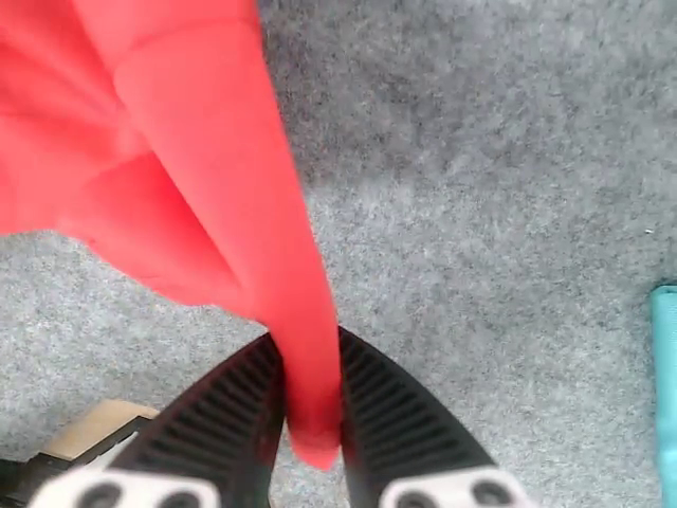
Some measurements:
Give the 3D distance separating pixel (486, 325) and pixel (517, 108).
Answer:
Around 10.2 centimetres.
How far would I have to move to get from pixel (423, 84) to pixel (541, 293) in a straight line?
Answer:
They're about 11.3 centimetres apart.
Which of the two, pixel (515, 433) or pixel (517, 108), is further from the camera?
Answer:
Pixel (515, 433) is more distant.
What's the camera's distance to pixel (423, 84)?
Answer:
Estimated at 19.0 centimetres.
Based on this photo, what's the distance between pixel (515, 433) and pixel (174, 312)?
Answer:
Close to 19.2 centimetres.
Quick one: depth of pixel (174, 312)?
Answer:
Pixel (174, 312) sits about 23.6 centimetres away.
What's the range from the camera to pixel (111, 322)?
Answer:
Maybe 23.9 centimetres.
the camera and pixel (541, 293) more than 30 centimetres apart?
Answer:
No
